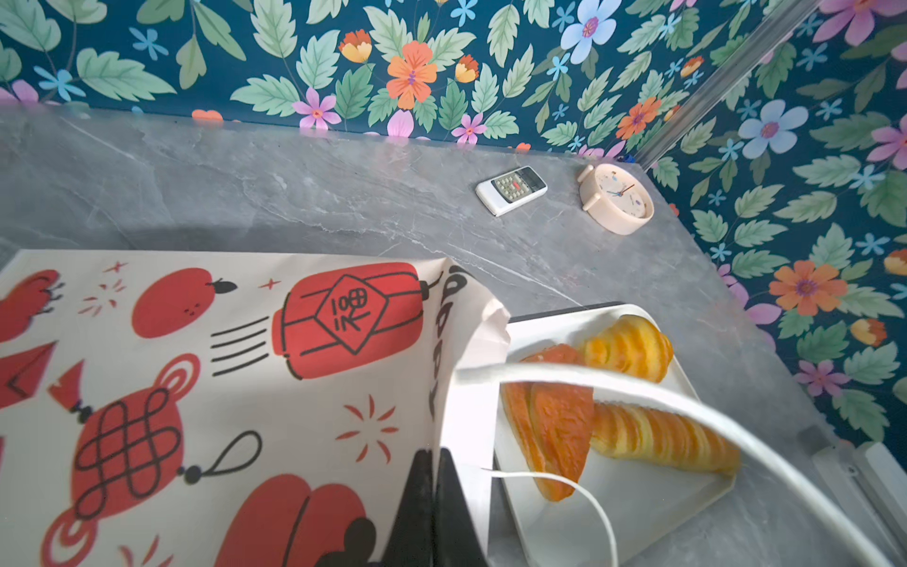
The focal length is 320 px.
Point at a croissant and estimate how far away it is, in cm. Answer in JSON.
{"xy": [631, 349], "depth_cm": 36.3}
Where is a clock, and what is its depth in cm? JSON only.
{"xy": [615, 197], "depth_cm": 54.5}
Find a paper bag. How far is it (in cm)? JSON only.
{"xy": [225, 392], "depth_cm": 16.2}
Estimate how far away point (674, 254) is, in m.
0.58
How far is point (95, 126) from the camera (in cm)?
32.9
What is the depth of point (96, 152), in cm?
31.5
